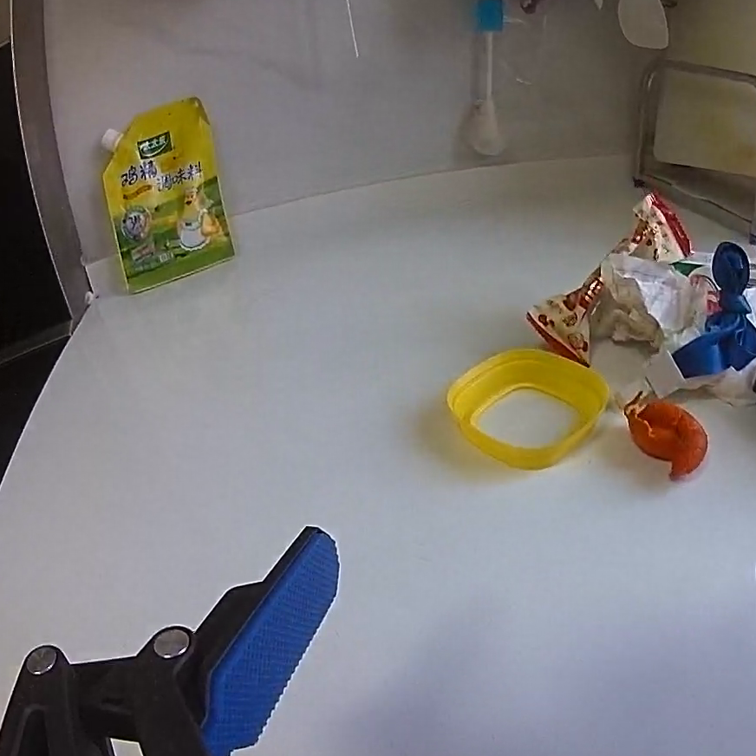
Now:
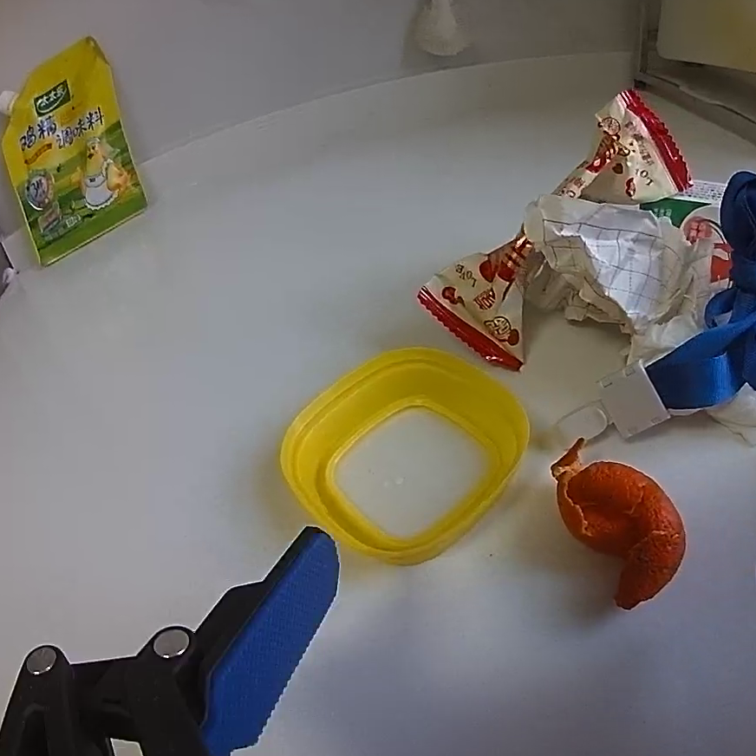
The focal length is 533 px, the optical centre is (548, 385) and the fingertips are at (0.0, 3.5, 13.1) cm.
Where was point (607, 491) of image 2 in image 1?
[660, 414]
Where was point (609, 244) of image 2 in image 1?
[649, 284]
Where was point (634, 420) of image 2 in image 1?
[665, 386]
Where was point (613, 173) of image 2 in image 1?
[646, 245]
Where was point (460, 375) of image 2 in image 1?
[556, 365]
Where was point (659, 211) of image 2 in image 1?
[674, 268]
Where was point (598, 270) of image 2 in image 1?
[644, 298]
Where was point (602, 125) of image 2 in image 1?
[637, 215]
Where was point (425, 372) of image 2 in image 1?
[530, 365]
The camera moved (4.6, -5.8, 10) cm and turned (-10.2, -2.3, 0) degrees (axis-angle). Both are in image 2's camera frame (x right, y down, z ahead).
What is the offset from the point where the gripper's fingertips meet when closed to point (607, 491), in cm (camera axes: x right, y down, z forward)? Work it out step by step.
Match in image 1: (660, 414)
Lens distortion: small
With the camera's turn undone = (660, 414) rotated by (10.2, 2.3, 0) degrees = (683, 319)
Parallax in y = 319 - 491 = -172 px
Pixels from centre = 319 - 385 = -66 px
Depth = (focal length · move down - pixels from centre · move ahead) / parallax = (533 · (-5.8) - (-66) · 10) / (-172) = (-3091.4 - (-660)) / (-172) = -2431.4 / (-172) = 14.1 cm
Right of the camera = (x - centre x) · depth / focal length = (607 - 548) · 14.1 / 533 = 1.6 cm
Down from the camera = (y - centre y) · depth / focal length = (491 - 385) · 14.1 / 533 = 2.8 cm
From the fingertips = (right, down, depth) - fingertips = (1.6, 2.8, 14.1) - (0.0, 3.5, 13.1) = (1.6, -0.7, 1.0) cm
Between the fingers? maybe
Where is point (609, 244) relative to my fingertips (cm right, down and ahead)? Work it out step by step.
Match in image 1: (649, 284)
Lens distortion: small
With the camera's turn undone = (649, 284) rotated by (10.2, 2.3, 0) degrees = (677, 180)
Parallax in x = 677 - 609 = 68 px
Pixels from centre = 677 - 548 = 129 px
Depth = (focal length · move right - pixels from centre · move ahead) / parallax = (533 · 4.6 - 129 · 10) / 68 = (2451.8 - 1290) / 68 = 1161.8 / 68 = 17.1 cm
Right of the camera = (x - centre x) · depth / focal length = (609 - 548) · 17.1 / 533 = 2.0 cm
Down from the camera = (y - centre y) · depth / focal length = (244 - 385) · 17.1 / 533 = -4.5 cm
From the fingertips = (right, down, depth) - fingertips = (2.0, -4.5, 17.1) - (0.0, 3.5, 13.1) = (2.0, -8.0, 4.0) cm
Between the fingers? no
